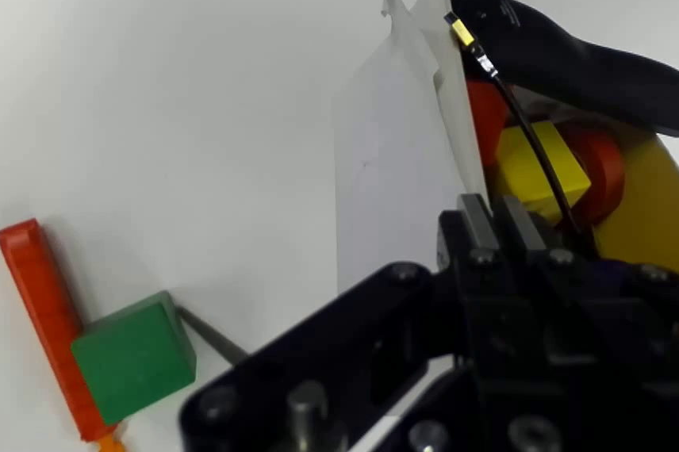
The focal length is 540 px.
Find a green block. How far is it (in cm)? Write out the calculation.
Position in the image: (135, 355)
Edge pixels: (115, 313), (156, 400)
Size in the image = sqrt((156 - 115)^2 + (400 - 313)^2) = 96 px
Actual size ≈ 5.4 cm
Depth = focal length * actual size / size in the image = 540 * 5.4 / 96 = 30.4 cm
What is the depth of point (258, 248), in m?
0.371
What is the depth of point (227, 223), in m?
0.365
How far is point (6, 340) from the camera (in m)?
0.325
